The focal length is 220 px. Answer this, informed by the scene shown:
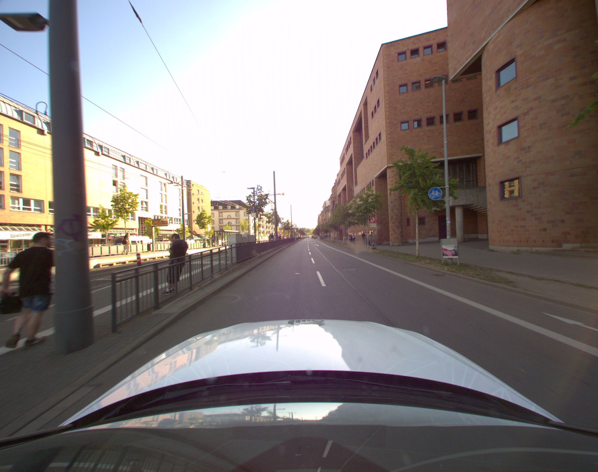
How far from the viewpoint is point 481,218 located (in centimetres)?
2225

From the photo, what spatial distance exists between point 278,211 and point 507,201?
24.0 m

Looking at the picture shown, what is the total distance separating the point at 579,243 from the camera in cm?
1084

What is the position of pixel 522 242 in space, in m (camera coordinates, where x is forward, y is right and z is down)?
(12.45, 12.19, 0.42)

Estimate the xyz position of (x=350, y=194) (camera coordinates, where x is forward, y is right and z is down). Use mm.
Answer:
(48844, 10305, -8649)

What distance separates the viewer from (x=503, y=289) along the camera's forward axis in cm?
619

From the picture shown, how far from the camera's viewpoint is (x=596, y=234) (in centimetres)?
1056

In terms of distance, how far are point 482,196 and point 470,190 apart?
1.03 m

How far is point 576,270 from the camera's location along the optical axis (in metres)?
7.56

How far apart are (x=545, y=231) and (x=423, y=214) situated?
14.4 meters

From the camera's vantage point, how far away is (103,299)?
548cm

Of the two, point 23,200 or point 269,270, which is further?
point 23,200

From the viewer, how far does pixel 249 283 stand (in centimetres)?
753

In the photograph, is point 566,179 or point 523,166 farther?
point 523,166

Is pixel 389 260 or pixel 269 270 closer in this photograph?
pixel 269 270

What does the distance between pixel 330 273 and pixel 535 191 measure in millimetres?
12173

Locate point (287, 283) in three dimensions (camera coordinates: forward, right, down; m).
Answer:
(7.41, -0.52, 1.60)

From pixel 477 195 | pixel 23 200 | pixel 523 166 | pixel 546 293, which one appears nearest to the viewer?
pixel 546 293

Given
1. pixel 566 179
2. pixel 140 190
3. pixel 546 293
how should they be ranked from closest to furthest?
pixel 546 293
pixel 566 179
pixel 140 190

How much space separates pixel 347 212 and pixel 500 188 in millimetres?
19322

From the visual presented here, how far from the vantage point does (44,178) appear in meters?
30.5

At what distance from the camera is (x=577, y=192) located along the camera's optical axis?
427 inches

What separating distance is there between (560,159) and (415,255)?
8.19 metres
